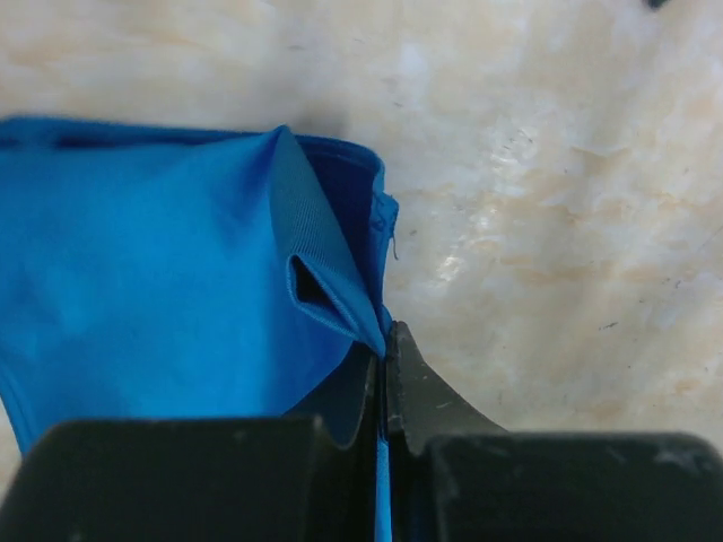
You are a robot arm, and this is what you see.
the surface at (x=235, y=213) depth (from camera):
201 millimetres.
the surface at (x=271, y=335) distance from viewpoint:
219 millimetres.
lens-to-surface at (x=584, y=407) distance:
279 millimetres.
